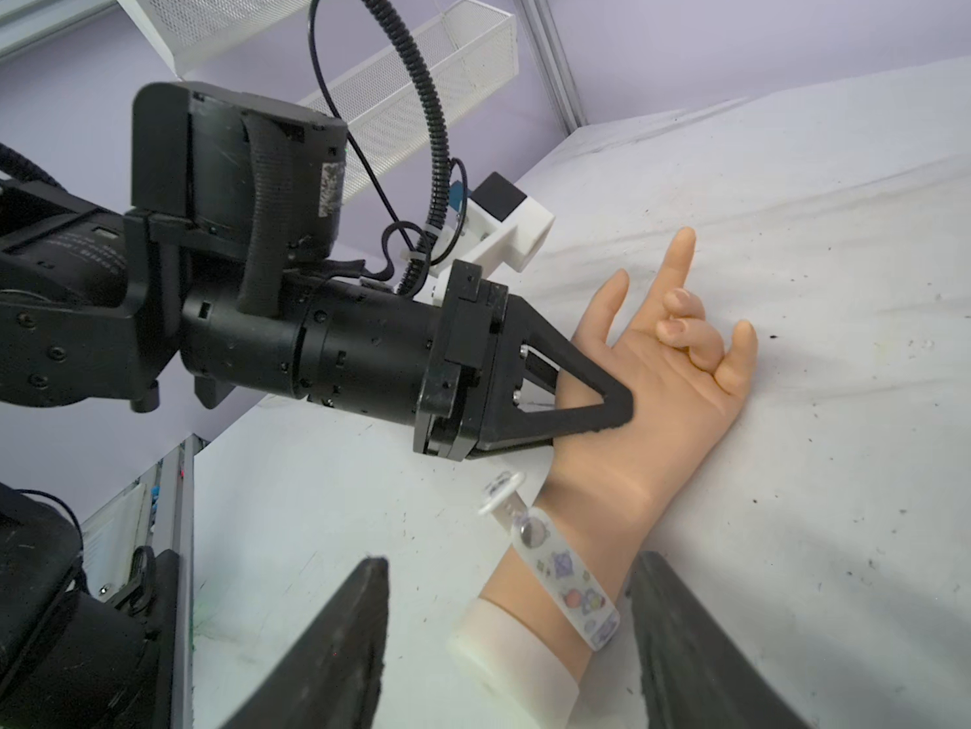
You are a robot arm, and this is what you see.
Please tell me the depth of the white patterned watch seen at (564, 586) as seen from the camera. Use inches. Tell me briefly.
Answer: It's 6.1 inches away.
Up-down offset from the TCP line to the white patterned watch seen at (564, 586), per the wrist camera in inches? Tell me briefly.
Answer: 2.3 inches down in the tool frame.
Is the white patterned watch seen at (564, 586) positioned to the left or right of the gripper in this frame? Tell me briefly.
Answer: Right, as far as I can tell.
